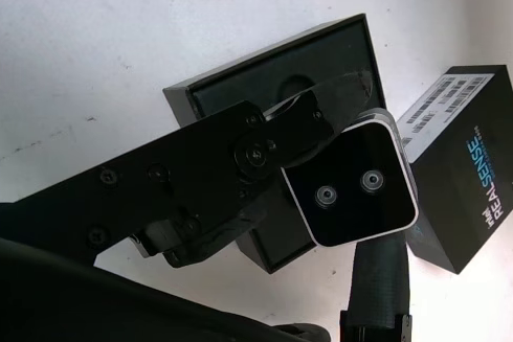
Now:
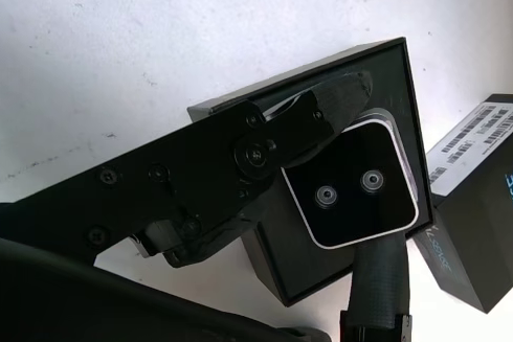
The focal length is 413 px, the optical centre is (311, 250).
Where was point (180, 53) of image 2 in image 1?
[152, 37]
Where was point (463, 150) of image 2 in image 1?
[426, 120]
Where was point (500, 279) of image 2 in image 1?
[469, 241]
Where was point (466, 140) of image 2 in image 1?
[429, 111]
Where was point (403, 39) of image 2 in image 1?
[363, 15]
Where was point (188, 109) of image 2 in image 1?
[164, 90]
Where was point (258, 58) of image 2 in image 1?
[227, 39]
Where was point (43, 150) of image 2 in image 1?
[25, 135]
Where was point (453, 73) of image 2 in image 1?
[413, 48]
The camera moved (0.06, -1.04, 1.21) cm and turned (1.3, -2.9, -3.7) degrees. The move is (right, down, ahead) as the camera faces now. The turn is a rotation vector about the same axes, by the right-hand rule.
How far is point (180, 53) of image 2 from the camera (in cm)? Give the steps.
In image 1: (152, 37)
Lens distortion: small
With the camera's turn undone = (152, 37) rotated by (-1.3, 2.9, 3.7) degrees = (190, 43)
Shift in x = 190 − 180 = 10 px
Pixels from centre = 190 − 311 = -121 px
Depth = (focal length × move right − pixels from centre × move ahead) / shift = (413 × 0.06 − (-121) × 1.21) / 10 = (24.78 − (-146.41)) / 10 = 171.19 / 10 = 17.1 cm
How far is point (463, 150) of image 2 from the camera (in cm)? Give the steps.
In image 1: (426, 120)
Lens distortion: small
With the camera's turn undone = (426, 120) rotated by (-1.3, 2.9, 3.7) degrees = (456, 137)
Shift in y = 137 − 150 = -13 px
Pixels from centre = 137 − 250 = -113 px
Depth = (focal length × move down − pixels from centre × move ahead) / shift = (413 × (-1.04) − (-113) × 1.21) / (-13) = (-429.52 − (-136.73)) / (-13) = -292.79 / (-13) = 22.5 cm
